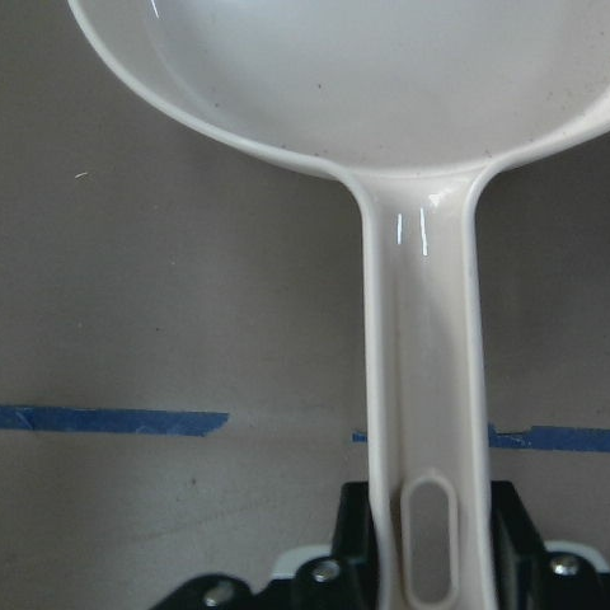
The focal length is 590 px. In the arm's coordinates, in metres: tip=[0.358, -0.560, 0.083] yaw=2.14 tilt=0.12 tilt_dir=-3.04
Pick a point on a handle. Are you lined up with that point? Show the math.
Handle: pixel (428, 479)
Where the gripper would land: (426, 517)
Error right in the image ≈ -0.001 m
Error up in the image ≈ 0.015 m
Image right, in the arm's axes = (cos(yaw), sin(yaw)) = (cos(2.14), sin(2.14)) = (-0.539, 0.842)
Image up, in the arm's axes = (-sin(yaw), cos(yaw)) = (-0.842, -0.539)
Move = error right × image right + error up × image up = -0.001 × (-0.539, 0.842) + 0.015 × (-0.842, -0.539) = (-0.012, -0.009) m
Target = tip + move = (0.358, -0.560) + (-0.012, -0.009) = (0.346, -0.569) m
Distance to move = √((-0.012)² + (-0.009)²) = 0.015 m
Lined up (within 0.02 m)? 0.015 < 0.02, so yes
